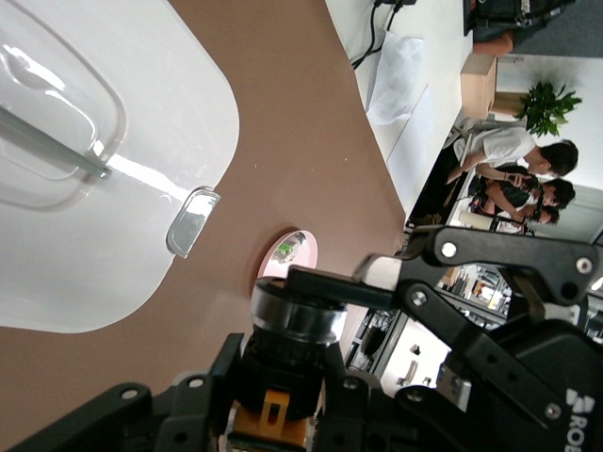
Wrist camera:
Measured from the camera, the orange switch near x=274, y=412 is 0.120 meters away.
The distance between the lens and pixel x=428, y=418 is 0.099 meters.
Of pixel x=54, y=151 and pixel x=520, y=250, nearest the camera position is pixel x=520, y=250.
The estimated depth of pixel x=397, y=155 from the camera is 1.055 meters.
Ranking pixel x=396, y=119 and pixel x=73, y=246 by depth, the farther comes out as pixel x=396, y=119.
As far as I can tell, pixel x=103, y=230 is 0.255 meters from the camera.
The real-world distance between pixel x=428, y=418 and the orange switch near x=274, y=412 is approximately 0.049 meters.
